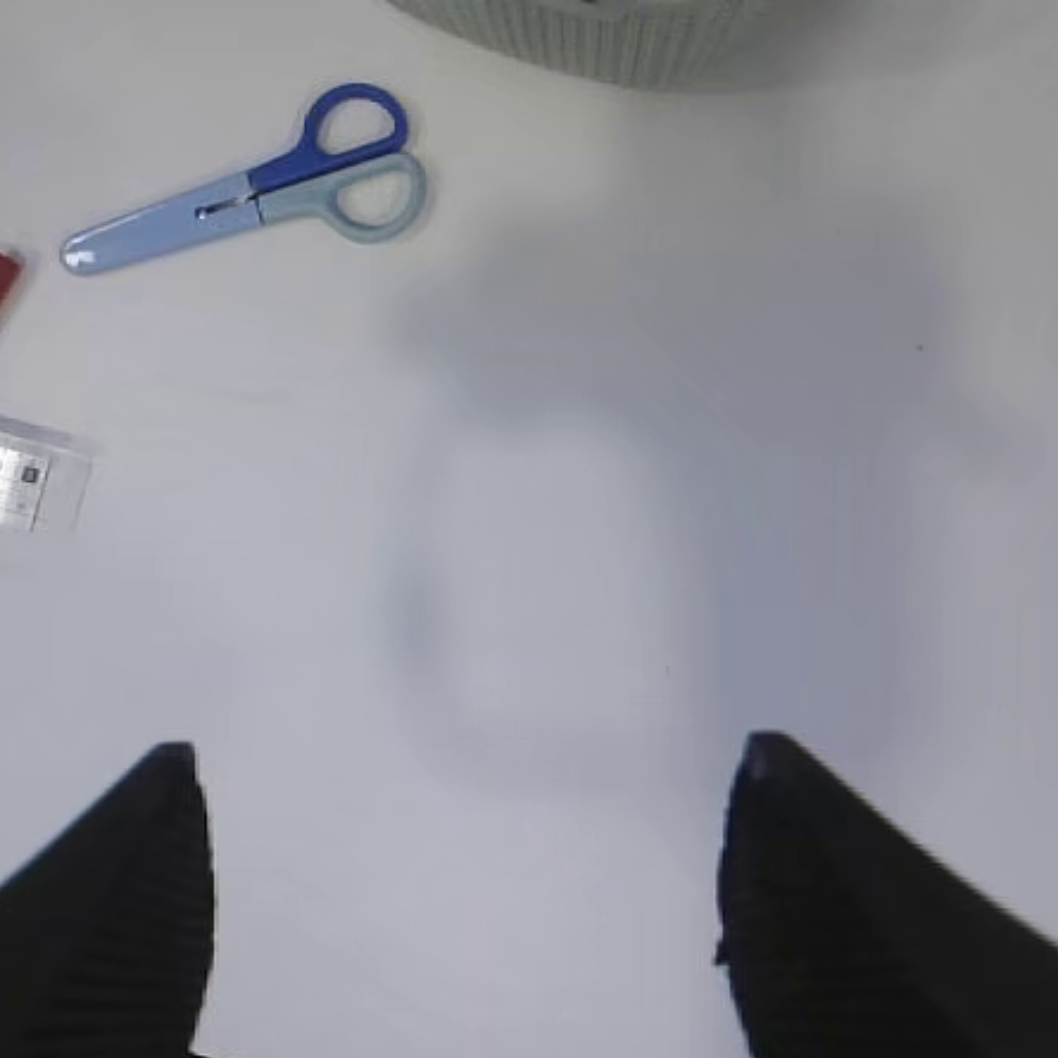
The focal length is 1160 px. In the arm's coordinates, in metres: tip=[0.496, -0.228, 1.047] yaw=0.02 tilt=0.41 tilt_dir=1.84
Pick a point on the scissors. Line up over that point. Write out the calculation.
Scissors: pixel (300, 184)
Where the gripper would land: (529, 576)
Offset right in the picture ≈ -0.074 m
Offset up in the picture ≈ 0.129 m
Picture right, in the arm's axes = (cos(yaw), sin(yaw)) = (cos(0.02), sin(0.02)) = (1.000, 0.020)
Picture up, in the arm's axes = (-sin(yaw), cos(yaw)) = (-0.020, 1.000)
Move = offset right · picture right + offset up · picture up = -0.074 · (1.000, 0.020) + 0.129 · (-0.020, 1.000) = (-0.077, 0.128) m
Goal = tip + move = (0.496, -0.228) + (-0.077, 0.128) = (0.419, -0.100) m
Length of the move = √((-0.077)² + 0.128²) = 0.149 m
Lined up before the move (within 0.02 m)? 0.149 ≥ 0.02, so no
